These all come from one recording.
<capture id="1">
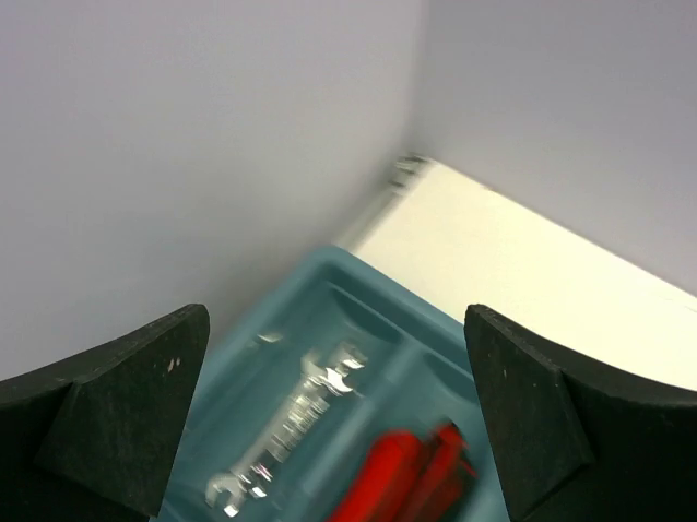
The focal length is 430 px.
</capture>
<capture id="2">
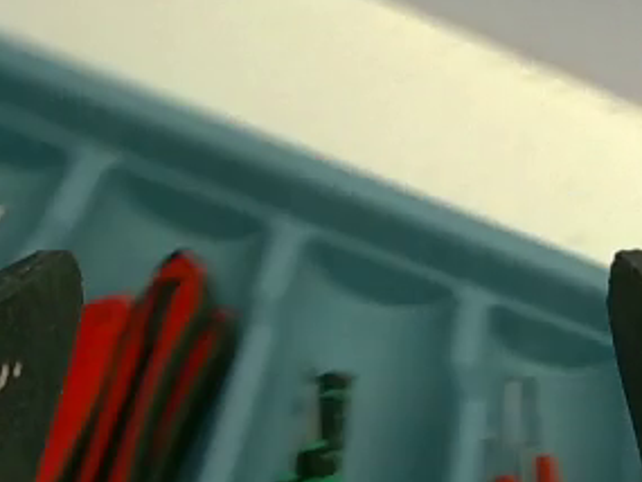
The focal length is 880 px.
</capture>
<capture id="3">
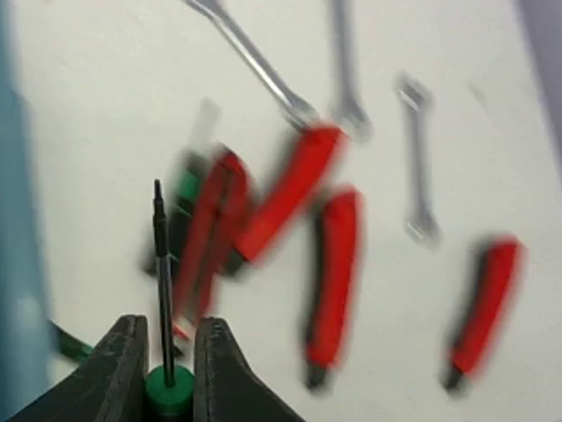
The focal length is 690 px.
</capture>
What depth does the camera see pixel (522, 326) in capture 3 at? about 63.9 centimeters
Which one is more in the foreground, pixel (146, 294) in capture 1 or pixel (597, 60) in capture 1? pixel (146, 294) in capture 1
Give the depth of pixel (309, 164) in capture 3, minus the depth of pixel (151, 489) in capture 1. 41.8 centimeters
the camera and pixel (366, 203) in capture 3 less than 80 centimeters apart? yes
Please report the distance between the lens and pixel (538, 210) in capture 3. about 70.2 centimeters
